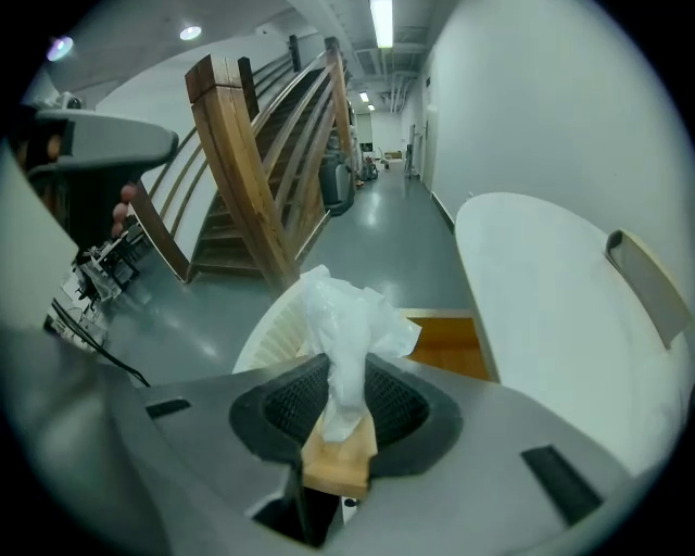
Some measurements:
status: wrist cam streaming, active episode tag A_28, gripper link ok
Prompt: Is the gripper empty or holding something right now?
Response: It's holding a crumpled, thin white item between its jaws.

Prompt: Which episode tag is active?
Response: A_28

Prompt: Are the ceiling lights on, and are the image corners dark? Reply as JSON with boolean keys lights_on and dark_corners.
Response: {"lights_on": true, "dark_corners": true}

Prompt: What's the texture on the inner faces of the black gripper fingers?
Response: a fine mesh or grid-like texture

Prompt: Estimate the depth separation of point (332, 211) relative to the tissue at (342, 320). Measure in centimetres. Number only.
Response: 174.9

